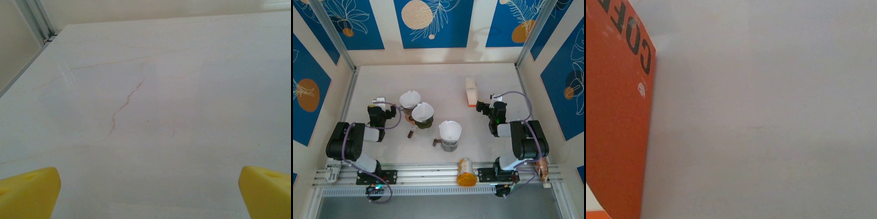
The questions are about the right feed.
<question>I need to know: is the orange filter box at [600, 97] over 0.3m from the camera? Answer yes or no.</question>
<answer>No.</answer>
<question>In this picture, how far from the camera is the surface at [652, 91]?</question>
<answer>The surface at [652, 91] sits about 21.0cm away.</answer>
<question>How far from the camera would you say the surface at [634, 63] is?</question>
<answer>Looks like 18.2cm.</answer>
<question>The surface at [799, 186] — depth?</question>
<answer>Around 16.5cm.</answer>
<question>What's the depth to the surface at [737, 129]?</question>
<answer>I'd say 18.8cm.</answer>
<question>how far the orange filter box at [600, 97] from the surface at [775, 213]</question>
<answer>Around 10.1cm.</answer>
